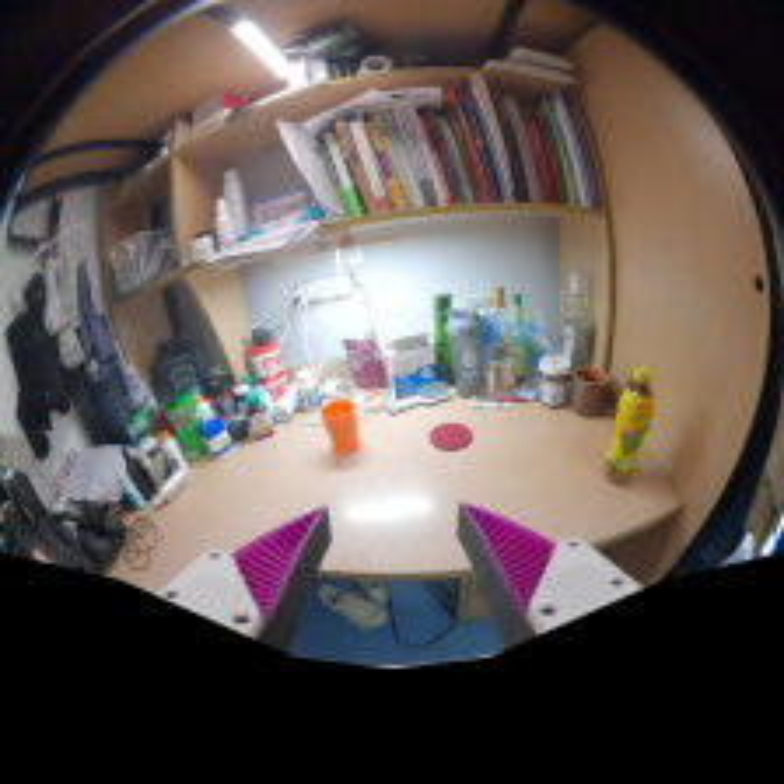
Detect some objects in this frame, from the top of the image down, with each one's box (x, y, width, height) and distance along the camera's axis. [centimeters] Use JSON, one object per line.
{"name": "book", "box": [346, 116, 46, 98], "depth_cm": 50.4}
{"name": "book", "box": [364, 116, 42, 94], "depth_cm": 52.6}
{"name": "book", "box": [332, 119, 46, 95], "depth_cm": 49.1}
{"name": "book", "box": [322, 130, 42, 87], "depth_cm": 52.7}
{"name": "clear glass bottle", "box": [564, 273, 31, 95], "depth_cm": 63.8}
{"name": "green glass bottle", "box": [434, 294, 21, 91], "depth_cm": 84.5}
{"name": "gray shaker bottle", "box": [444, 308, 39, 91], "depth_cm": 68.5}
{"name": "white-labeled jar", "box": [539, 354, 31, 52], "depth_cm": 63.2}
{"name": "yellow bottle", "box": [606, 368, 48, 115], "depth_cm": 35.2}
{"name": "brown mug", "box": [570, 368, 50, 48], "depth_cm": 58.0}
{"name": "orange cup", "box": [322, 399, 38, 56], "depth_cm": 59.8}
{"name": "red round coaster", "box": [430, 424, 42, 28], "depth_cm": 63.6}
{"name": "white shoe", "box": [318, 584, 70, 46], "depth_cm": 98.8}

